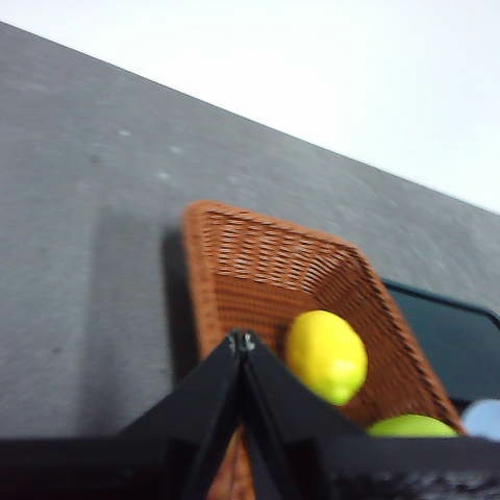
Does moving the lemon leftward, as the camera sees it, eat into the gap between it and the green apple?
no
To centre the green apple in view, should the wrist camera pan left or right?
right
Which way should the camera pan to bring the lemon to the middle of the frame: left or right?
right
